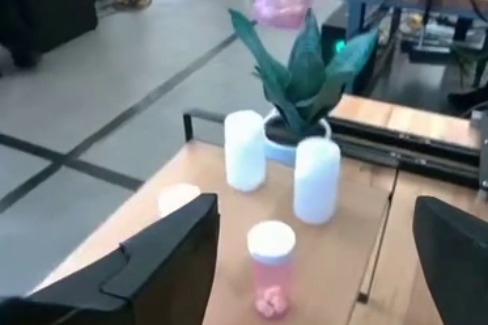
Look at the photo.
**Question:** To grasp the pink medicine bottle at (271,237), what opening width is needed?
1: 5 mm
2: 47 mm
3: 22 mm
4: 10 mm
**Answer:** 3

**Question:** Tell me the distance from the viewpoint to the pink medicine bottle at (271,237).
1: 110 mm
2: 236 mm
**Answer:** 2

